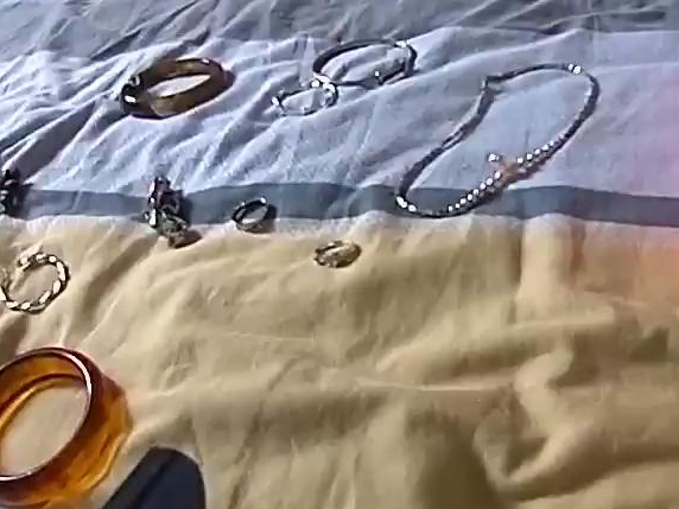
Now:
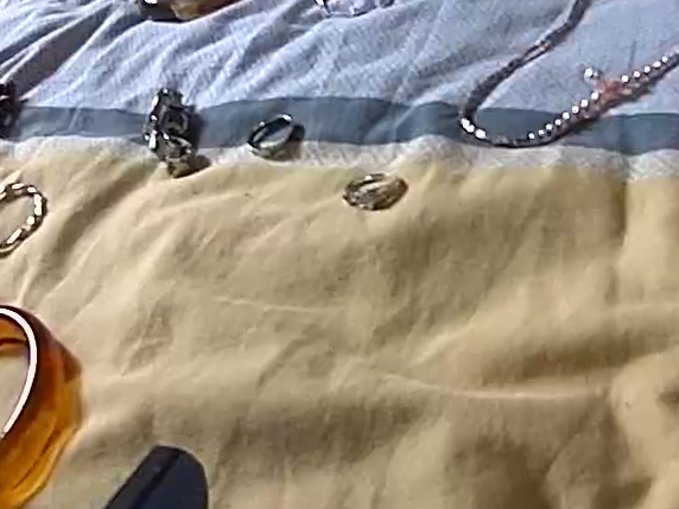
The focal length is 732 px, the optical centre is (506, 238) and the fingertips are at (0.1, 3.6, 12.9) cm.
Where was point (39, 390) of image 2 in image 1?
[95, 407]
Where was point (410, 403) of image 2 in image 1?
[376, 395]
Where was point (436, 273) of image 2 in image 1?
[386, 310]
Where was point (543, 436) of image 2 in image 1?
[468, 413]
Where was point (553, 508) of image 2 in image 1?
[479, 460]
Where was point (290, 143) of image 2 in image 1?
[265, 219]
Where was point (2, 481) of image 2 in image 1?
[70, 475]
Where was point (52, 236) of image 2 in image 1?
[80, 295]
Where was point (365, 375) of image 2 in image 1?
[343, 379]
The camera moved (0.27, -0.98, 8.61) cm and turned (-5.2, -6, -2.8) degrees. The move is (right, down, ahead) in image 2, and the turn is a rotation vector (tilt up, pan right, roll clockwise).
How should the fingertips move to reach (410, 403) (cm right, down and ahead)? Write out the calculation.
Match in image 1: (376, 395)
Lens distortion: small
Without the rotation = (376, 395) rotated by (5.2, 6, 2.8) degrees = (450, 321)
Parallax in y = 321 − 403 = -82 px
Pixels from centre = 321 − 238 = 83 px
Depth = (focal length × move down − pixels from centre × move ahead) ÷ parallax = (732 × (-0.98) − 83 × 8.61) ÷ (-82) = (-717.36 − 714.63) ÷ (-82) = -1431.99 ÷ (-82) = 17.5 cm
Right of the camera = (x − centre x) × depth ÷ focal length = (410 − 506) × 17.5 ÷ 732 = -2.3 cm
Down from the camera = (y − centre y) × depth ÷ focal length = (403 − 238) × 17.5 ÷ 732 = 3.9 cm
From the fingertips = (right, down, depth) − fingertips = (-2.3, 3.9, 17.5) − (0.1, 3.6, 12.9) = (-2.4, 0.3, 4.6) cm
Would closing now pinch that exact spot? no
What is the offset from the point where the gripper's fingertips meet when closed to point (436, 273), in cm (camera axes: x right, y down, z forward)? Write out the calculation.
Match in image 1: (386, 310)
Lens distortion: small
Without the rotation = (386, 310) rotated by (5.2, 6, 2.8) degrees = (462, 239)
Parallax in y = 239 − 273 = -34 px
Pixels from centre = 239 − 238 = 1 px
Depth = (focal length × move down − pixels from centre × move ahead) ÷ parallax = (732 × (-0.98) − 1 × 8.61) ÷ (-34) = (-717.36 − 8.61) ÷ (-34) = -725.97 ÷ (-34) = 21.4 cm
Right of the camera = (x − centre x) × depth ÷ focal length = (436 − 506) × 21.4 ÷ 732 = -2.0 cm
Down from the camera = (y − centre y) × depth ÷ focal length = (273 − 238) × 21.4 ÷ 732 = 1.0 cm
From the fingertips = (right, down, depth) − fingertips = (-2.0, 1.0, 21.4) − (0.1, 3.6, 12.9) = (-2.1, -2.6, 8.5) cm
Would closing now pinch that exact spot? no
